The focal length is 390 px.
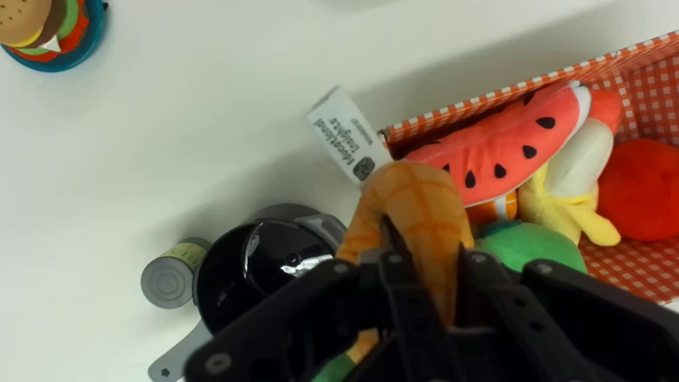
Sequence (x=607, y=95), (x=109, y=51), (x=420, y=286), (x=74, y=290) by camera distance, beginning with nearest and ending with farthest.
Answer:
(x=420, y=286) < (x=607, y=95) < (x=109, y=51) < (x=74, y=290)

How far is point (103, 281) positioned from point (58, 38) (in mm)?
213

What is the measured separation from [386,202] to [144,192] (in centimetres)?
27.8

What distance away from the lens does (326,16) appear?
1.095ft

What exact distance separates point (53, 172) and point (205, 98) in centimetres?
15.2

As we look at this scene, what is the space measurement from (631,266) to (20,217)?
0.529m

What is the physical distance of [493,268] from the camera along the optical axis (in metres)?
0.121

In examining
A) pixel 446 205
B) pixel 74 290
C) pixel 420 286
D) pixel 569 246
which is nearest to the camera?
pixel 420 286

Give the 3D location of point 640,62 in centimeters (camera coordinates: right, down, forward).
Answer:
(23.2, -10.0, 30.1)

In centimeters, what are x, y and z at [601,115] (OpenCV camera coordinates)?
(20.2, -5.9, 30.2)

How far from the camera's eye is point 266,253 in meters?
0.352

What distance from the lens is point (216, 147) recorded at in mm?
348

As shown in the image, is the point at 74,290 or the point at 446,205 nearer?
the point at 446,205

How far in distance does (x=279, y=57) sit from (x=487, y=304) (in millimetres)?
294

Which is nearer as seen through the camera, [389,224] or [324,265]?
[324,265]

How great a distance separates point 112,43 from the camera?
334 millimetres

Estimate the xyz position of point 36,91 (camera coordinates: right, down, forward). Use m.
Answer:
(-0.265, -0.087, 0.339)

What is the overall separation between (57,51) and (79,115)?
5.6cm

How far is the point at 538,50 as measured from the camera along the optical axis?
0.340m

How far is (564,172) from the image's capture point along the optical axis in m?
0.290

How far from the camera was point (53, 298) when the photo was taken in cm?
36.5

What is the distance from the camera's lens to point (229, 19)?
0.333 meters

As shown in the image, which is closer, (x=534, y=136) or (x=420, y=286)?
(x=420, y=286)
